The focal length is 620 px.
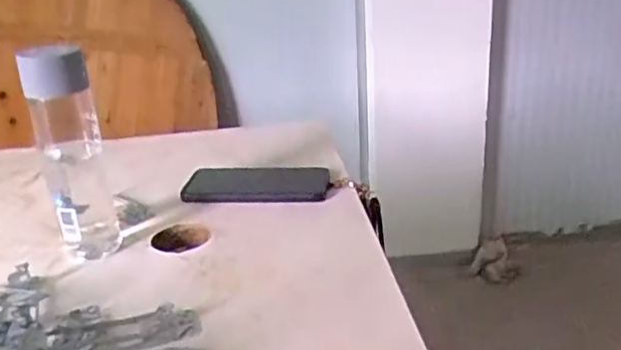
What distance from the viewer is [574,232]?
172.0cm

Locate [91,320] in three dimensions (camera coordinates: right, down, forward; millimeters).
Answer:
(-173, 115, 488)

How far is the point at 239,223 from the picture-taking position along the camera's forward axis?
2.030ft

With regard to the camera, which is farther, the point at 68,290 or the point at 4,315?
the point at 68,290

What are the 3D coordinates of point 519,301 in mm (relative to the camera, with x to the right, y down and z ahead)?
(555, 336, 1642)

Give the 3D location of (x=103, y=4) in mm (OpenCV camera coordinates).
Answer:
(-398, -329, 1192)

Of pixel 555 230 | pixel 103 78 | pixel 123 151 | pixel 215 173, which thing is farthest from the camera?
pixel 555 230

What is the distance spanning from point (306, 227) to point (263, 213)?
0.180ft

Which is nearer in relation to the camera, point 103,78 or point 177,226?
point 177,226

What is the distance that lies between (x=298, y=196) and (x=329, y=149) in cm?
12.6

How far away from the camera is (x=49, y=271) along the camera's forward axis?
22.97 inches

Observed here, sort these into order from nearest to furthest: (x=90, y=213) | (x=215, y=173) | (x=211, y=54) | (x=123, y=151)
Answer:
(x=90, y=213) < (x=215, y=173) < (x=123, y=151) < (x=211, y=54)

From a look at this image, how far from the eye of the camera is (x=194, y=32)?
1504 millimetres

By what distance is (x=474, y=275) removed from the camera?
162.1 centimetres

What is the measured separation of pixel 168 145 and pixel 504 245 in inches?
42.05

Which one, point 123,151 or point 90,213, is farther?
point 123,151

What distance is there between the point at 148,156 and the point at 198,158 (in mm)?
69

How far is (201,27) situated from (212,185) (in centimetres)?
82.6

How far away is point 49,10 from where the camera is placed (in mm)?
1274

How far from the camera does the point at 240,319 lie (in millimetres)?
481

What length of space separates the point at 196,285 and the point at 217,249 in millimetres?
59

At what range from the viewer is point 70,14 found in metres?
1.258

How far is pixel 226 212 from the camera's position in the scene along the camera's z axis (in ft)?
2.118
